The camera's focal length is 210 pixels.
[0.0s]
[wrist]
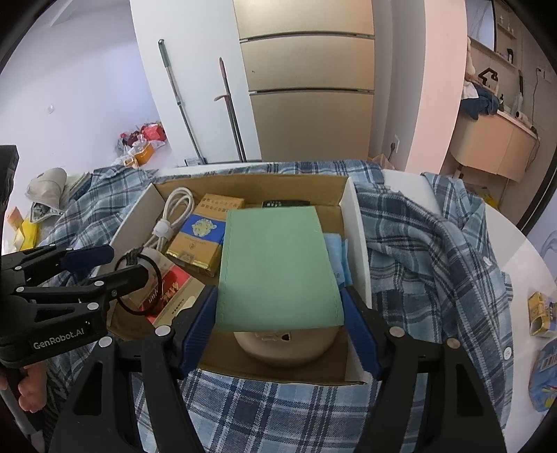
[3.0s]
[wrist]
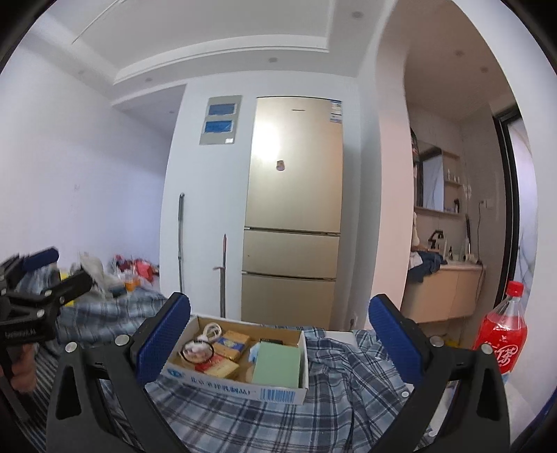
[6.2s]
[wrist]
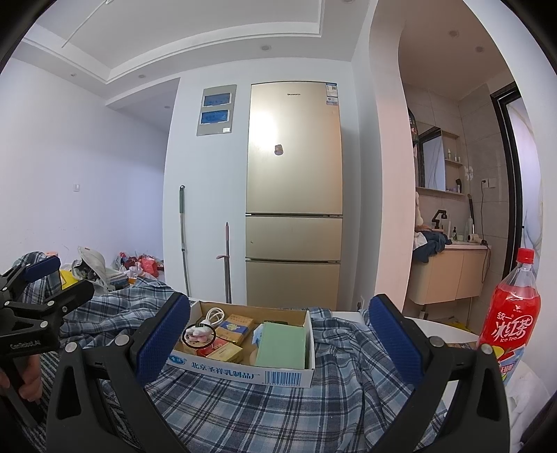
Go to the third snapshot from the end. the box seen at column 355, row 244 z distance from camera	16 cm.
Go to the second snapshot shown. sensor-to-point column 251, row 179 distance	115 cm.
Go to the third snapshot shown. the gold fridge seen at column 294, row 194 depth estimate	111 cm.
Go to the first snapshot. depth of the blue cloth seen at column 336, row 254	14 cm.
